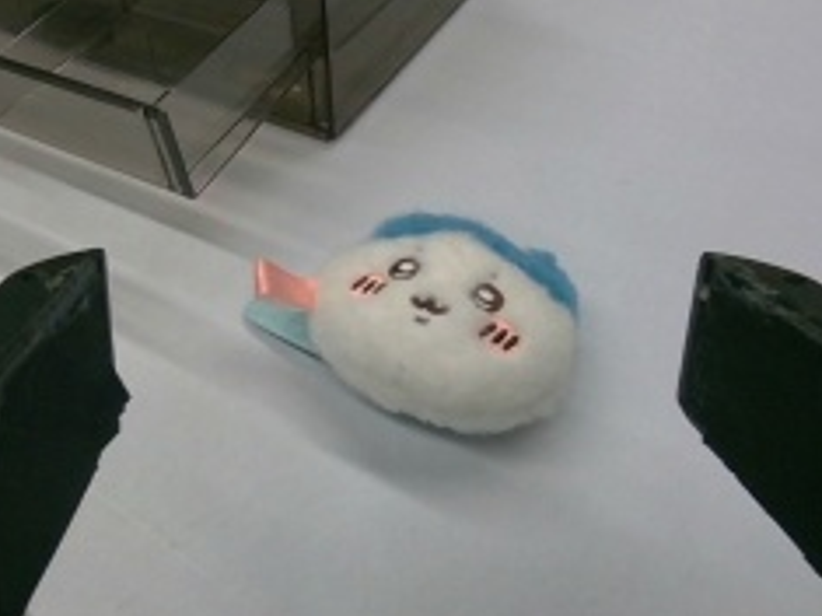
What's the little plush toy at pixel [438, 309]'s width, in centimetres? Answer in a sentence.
That'd be about 6.4 cm.
